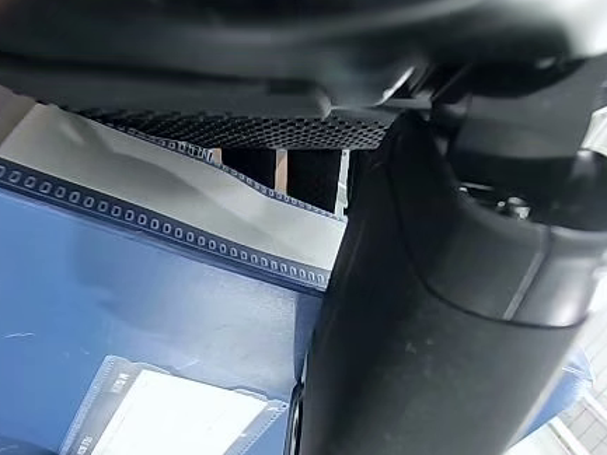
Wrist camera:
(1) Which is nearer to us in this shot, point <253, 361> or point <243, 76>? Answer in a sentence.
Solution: For point <253, 361> versus point <243, 76>, closer to the camera is point <243, 76>.
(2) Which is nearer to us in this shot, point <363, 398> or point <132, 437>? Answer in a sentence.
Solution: For point <363, 398> versus point <132, 437>, closer to the camera is point <363, 398>.
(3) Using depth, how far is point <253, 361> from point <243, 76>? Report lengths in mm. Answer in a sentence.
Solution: As the crow flies, point <253, 361> to point <243, 76> is 71 millimetres.
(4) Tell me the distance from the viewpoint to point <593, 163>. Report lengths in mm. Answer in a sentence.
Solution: Point <593, 163> sits 62 millimetres from the camera.
